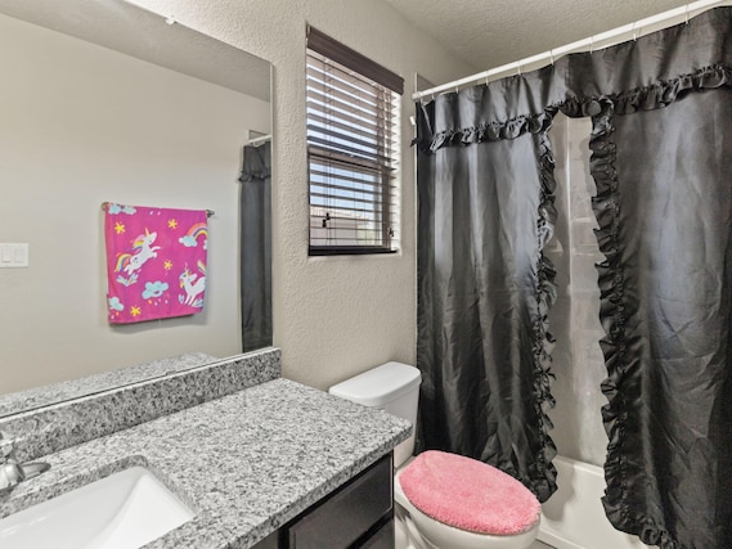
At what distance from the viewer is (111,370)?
979 millimetres

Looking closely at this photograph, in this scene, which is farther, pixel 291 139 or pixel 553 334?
pixel 553 334

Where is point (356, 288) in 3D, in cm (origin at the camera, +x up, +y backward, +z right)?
(-6, -165, -4)

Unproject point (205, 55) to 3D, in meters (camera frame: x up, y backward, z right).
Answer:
(0.65, -1.14, -0.48)

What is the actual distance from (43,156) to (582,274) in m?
1.88

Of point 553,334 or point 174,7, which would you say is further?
point 553,334

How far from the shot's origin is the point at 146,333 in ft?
3.43

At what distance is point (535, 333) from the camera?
155cm

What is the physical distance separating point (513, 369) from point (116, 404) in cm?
146

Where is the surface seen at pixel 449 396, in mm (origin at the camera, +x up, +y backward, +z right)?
(-599, -1819, 412)

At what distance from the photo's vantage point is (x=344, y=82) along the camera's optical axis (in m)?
1.60

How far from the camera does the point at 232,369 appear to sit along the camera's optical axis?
3.90 ft

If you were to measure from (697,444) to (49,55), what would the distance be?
7.09 feet

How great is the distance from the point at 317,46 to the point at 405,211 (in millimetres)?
833

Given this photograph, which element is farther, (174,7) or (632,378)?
(632,378)

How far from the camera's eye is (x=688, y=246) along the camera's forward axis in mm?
1244

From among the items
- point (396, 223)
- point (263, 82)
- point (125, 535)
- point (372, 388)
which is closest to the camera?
point (125, 535)

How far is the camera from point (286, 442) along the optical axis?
87cm

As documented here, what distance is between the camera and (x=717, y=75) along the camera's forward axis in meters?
1.16

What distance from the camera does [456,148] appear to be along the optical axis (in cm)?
180

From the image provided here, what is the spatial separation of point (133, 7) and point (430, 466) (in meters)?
1.74

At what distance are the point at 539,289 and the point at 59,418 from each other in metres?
1.59

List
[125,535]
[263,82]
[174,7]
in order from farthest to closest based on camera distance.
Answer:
[263,82]
[174,7]
[125,535]
